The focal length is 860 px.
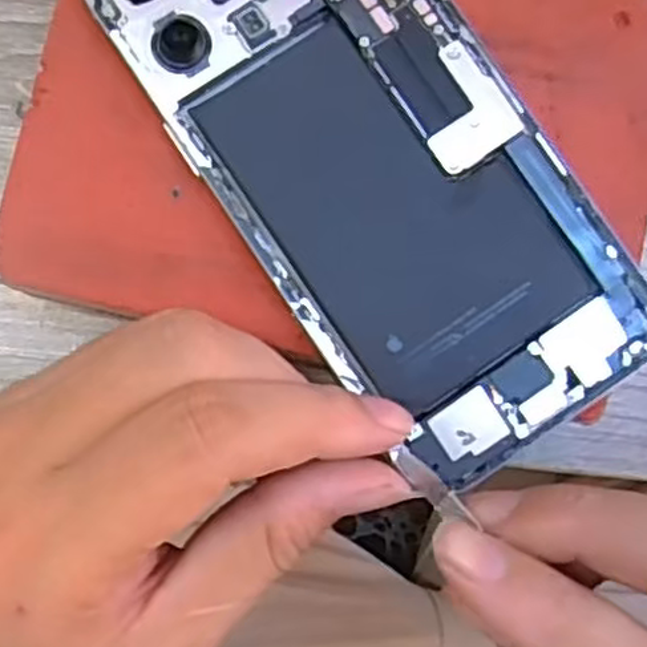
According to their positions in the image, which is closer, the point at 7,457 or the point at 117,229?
the point at 7,457

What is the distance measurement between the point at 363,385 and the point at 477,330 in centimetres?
3.1

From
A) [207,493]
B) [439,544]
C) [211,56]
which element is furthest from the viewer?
[211,56]

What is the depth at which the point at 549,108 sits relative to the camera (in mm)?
227

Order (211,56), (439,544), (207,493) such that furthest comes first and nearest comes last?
(211,56)
(439,544)
(207,493)

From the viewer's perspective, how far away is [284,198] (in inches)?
8.34

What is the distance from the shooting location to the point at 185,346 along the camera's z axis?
0.595 ft

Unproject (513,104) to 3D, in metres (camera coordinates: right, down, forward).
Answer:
(0.047, -0.055, 0.217)

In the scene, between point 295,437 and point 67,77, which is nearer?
point 295,437

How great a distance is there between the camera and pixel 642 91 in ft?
0.754

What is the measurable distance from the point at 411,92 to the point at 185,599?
0.438 feet

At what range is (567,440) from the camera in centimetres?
26.3

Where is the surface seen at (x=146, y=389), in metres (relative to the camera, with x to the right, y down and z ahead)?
(-0.037, 0.014, 0.178)

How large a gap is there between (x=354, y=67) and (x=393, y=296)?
5.9 centimetres

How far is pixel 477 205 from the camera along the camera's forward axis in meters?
0.217

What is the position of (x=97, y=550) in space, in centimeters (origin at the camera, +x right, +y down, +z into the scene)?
(-4.4, 4.4, 16.7)

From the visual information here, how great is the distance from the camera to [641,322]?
0.715 ft

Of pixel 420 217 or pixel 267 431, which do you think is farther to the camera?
pixel 420 217

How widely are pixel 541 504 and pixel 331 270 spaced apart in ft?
0.237

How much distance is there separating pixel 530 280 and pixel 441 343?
0.027m

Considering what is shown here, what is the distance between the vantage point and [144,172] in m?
0.215

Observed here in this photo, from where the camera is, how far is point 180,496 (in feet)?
0.551

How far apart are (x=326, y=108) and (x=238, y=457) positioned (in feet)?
0.304
